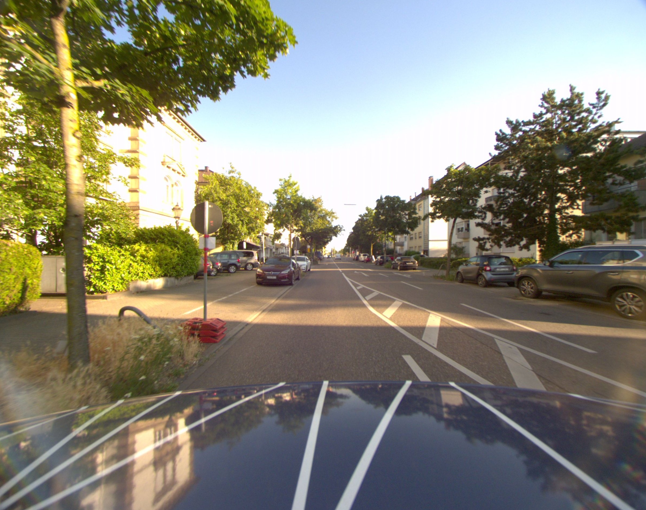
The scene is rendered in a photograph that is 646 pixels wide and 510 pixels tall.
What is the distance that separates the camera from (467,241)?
33.0m

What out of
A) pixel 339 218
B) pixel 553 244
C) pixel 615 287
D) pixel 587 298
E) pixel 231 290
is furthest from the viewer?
pixel 339 218

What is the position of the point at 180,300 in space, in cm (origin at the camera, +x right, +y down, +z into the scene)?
(-493, 160, 854)

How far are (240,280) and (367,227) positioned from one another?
32104 millimetres

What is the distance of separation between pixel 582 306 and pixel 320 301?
8470 mm

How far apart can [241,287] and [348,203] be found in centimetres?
2222

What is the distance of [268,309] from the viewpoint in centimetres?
759

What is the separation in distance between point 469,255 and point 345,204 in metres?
17.7

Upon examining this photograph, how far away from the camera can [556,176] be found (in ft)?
42.4

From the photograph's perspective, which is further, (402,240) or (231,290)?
(402,240)

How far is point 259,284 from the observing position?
38.2 ft

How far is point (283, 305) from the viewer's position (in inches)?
325

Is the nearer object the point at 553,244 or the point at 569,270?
the point at 569,270

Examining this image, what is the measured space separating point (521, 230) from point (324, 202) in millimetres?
31394

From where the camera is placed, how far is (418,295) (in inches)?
365

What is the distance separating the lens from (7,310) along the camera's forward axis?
206 inches

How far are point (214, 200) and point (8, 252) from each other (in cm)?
1988

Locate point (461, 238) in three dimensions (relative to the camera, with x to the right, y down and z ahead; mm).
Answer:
(19536, -2351, 34391)

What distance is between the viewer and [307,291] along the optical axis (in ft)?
36.1

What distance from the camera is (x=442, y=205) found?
16.6 m

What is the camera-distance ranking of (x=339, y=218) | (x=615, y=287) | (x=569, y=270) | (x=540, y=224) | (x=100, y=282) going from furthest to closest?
(x=339, y=218) → (x=540, y=224) → (x=100, y=282) → (x=569, y=270) → (x=615, y=287)

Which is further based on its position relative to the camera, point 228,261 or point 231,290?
point 228,261

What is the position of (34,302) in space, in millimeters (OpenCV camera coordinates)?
(-6738, 1114, 5797)
